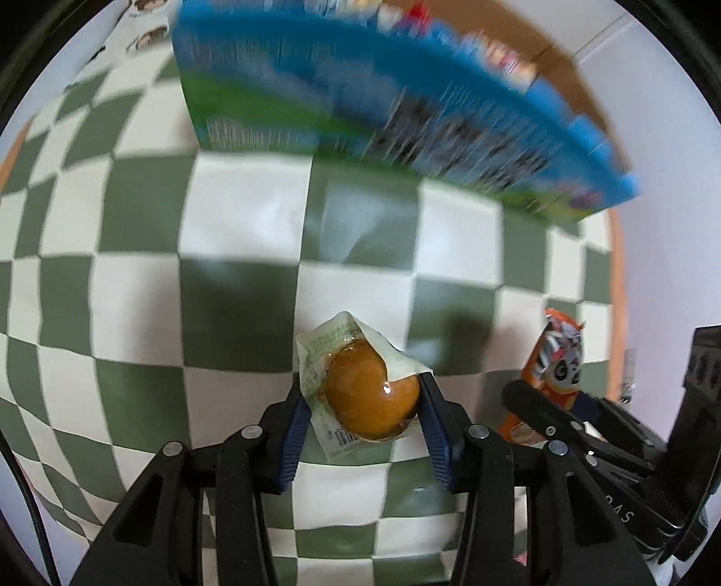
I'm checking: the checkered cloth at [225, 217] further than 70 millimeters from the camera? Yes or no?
Yes.
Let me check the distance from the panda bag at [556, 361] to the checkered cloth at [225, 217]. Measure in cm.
I'd say 23.6 centimeters.
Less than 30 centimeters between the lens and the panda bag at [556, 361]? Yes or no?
Yes.
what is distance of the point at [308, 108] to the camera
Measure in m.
The camera is 0.097 meters from the point at [308, 108].
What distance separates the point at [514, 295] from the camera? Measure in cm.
I'd say 21.3 centimeters.
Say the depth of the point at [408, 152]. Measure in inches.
Close to 5.2 inches.
